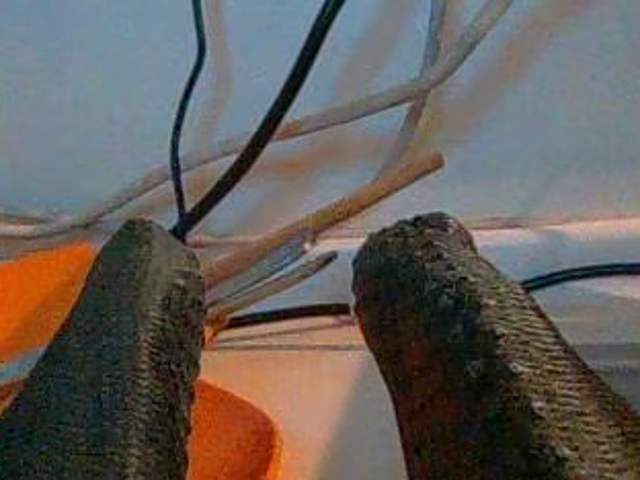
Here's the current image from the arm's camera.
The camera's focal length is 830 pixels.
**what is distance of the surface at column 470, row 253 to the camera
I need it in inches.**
3.6

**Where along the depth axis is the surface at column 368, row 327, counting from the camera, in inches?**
4.2

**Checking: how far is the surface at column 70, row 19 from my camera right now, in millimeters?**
392

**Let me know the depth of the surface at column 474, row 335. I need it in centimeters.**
7.7

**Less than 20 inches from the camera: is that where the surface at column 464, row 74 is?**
Yes

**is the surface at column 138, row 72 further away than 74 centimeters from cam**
No

